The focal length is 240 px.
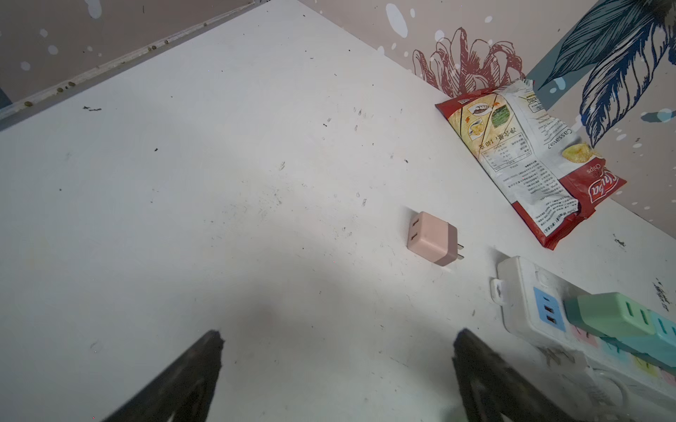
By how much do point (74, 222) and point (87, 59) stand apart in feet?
0.76

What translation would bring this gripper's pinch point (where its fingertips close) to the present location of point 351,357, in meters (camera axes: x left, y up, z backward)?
(-0.013, -0.061, -0.094)

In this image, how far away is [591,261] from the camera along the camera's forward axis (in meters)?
0.38

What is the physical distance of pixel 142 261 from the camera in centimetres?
17.1

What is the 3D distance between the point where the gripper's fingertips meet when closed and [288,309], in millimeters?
106

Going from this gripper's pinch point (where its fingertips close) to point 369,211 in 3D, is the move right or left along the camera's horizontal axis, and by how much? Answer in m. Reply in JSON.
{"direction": "right", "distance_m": 0.038}

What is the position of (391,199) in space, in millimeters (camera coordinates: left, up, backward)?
(-67, 7, -290)

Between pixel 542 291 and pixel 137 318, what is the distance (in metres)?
0.37

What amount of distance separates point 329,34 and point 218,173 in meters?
0.37

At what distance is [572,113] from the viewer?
0.50 m

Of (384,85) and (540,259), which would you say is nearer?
(540,259)

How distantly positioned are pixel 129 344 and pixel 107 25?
345 mm

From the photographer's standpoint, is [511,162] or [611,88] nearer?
[511,162]

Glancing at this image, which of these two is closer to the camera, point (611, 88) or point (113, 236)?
point (113, 236)

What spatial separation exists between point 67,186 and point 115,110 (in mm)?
82

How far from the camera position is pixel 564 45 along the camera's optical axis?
43.3cm

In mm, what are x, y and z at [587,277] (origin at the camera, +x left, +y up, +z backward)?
(-374, -101, -354)

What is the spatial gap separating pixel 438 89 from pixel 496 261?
35.8 centimetres

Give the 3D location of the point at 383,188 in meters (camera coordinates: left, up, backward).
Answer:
(-0.059, 0.020, -0.295)

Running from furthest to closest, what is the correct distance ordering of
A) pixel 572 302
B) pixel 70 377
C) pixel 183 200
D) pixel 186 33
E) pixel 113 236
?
pixel 186 33 > pixel 572 302 > pixel 183 200 > pixel 113 236 > pixel 70 377

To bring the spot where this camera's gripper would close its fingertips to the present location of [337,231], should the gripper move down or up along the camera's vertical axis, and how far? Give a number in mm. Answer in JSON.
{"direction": "up", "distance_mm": 27}

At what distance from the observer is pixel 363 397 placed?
17.7 centimetres

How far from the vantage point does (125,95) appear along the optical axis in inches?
9.19

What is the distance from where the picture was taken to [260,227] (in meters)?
0.21

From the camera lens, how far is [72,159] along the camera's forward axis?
18.8 centimetres

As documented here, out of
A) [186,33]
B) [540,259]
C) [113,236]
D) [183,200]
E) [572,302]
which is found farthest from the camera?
[186,33]

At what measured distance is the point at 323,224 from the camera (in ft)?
0.78
